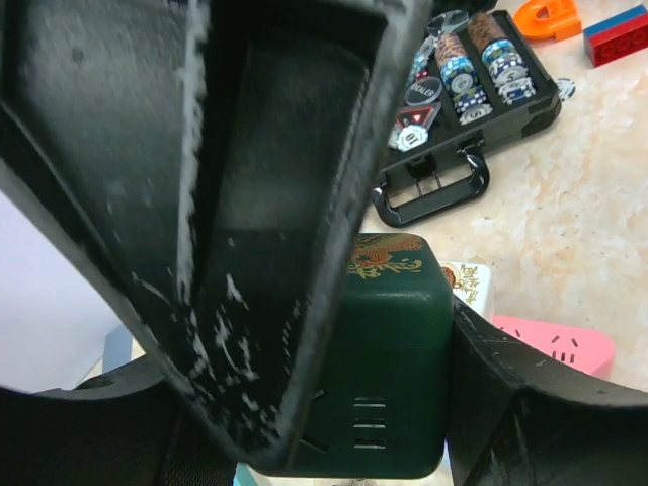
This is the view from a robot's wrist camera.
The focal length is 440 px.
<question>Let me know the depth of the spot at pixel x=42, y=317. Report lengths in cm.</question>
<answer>About 68.5cm.</answer>
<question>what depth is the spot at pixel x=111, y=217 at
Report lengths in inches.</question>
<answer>About 2.5in.</answer>
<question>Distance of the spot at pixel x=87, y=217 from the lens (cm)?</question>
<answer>About 6.5cm.</answer>
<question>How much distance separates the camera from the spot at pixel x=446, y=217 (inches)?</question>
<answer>About 20.2in.</answer>
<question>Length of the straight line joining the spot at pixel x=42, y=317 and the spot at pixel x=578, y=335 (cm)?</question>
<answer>About 72.3cm.</answer>
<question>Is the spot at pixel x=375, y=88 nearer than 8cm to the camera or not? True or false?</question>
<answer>True.</answer>
